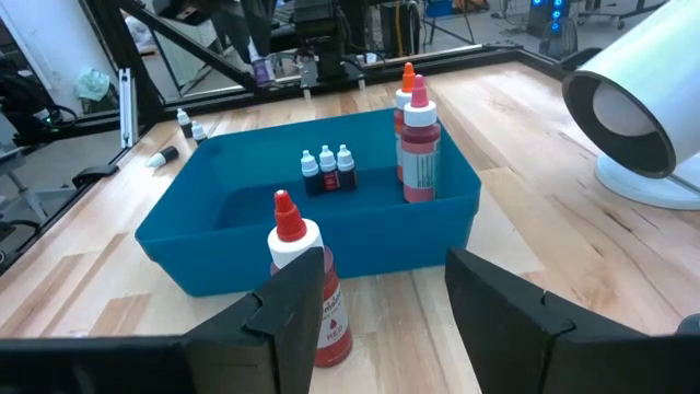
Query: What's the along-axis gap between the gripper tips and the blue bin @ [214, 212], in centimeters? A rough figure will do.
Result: The blue bin @ [214, 212]: 26 cm.
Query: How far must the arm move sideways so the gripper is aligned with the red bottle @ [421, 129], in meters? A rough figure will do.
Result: It's 0.05 m to the right.
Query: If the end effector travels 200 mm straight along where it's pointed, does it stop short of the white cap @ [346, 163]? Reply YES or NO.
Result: YES
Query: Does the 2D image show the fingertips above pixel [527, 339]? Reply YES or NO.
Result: YES.
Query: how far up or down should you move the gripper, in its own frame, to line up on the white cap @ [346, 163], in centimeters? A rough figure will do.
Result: You'd move 4 cm down.
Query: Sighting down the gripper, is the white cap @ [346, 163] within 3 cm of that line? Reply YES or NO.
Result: NO
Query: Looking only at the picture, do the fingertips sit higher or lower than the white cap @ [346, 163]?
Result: In the picture, the fingertips appear lower than the white cap @ [346, 163].
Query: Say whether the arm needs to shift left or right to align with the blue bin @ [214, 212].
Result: Left.
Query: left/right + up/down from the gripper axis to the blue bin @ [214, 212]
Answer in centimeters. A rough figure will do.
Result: The gripper should go 15 cm to the left and 9 cm down.
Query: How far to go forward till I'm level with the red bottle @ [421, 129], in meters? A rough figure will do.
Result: 0.21 m more.
